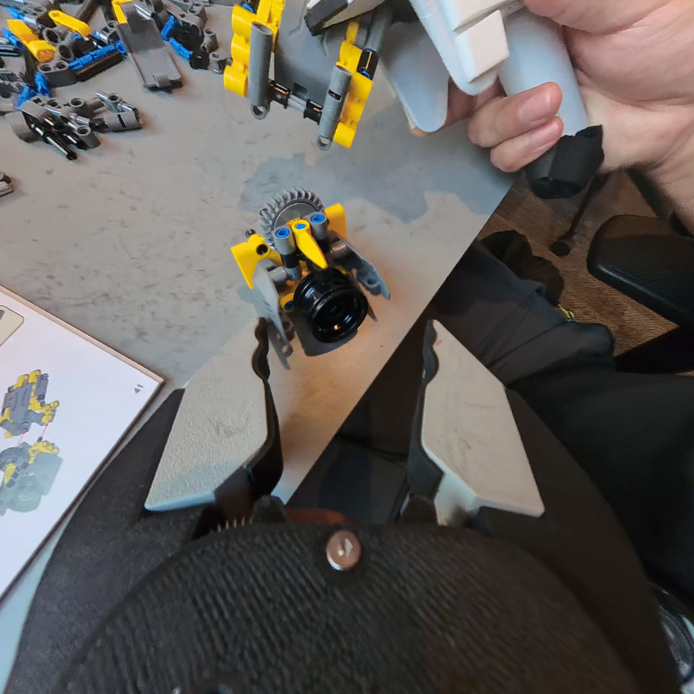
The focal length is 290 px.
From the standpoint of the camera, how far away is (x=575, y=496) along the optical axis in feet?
0.202

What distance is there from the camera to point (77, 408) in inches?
5.10

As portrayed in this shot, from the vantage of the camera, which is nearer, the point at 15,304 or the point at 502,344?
the point at 15,304

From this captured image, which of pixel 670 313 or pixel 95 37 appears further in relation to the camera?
pixel 670 313

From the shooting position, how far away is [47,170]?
0.161m

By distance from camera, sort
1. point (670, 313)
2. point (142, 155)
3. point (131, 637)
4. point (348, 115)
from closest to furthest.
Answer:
point (131, 637)
point (348, 115)
point (142, 155)
point (670, 313)

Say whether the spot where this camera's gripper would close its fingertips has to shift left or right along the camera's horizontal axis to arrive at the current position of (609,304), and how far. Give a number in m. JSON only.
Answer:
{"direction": "right", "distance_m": 0.916}

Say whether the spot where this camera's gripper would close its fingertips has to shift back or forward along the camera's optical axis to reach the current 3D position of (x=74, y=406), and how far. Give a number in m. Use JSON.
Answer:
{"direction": "back", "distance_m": 0.023}

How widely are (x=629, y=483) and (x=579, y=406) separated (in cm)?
5.5

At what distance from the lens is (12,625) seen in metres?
0.108

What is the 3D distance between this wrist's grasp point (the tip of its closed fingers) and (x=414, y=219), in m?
0.083

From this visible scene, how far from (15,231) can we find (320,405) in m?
0.180

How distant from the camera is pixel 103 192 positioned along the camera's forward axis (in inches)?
6.35

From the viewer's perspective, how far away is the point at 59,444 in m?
0.125

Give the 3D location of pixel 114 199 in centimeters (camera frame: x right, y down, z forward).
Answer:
(-12.9, -8.2, 16.1)

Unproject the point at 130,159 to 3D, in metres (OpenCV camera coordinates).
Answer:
(-0.126, -0.109, 0.169)

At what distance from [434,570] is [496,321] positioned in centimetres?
26.6

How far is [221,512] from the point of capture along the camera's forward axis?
6.3 centimetres

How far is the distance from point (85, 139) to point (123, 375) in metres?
0.138

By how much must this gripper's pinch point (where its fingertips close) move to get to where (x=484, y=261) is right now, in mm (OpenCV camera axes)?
(144, -75, 153)

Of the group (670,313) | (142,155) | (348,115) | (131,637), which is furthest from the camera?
(670,313)

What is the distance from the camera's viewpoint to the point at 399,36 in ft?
0.443

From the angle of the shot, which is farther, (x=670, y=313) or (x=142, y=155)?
(x=670, y=313)

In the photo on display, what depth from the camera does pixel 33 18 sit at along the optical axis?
179mm

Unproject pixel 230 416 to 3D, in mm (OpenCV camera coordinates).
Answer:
(-32, 19, 80)

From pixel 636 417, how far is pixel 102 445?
0.849 ft

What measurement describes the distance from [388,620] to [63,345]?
0.172 meters
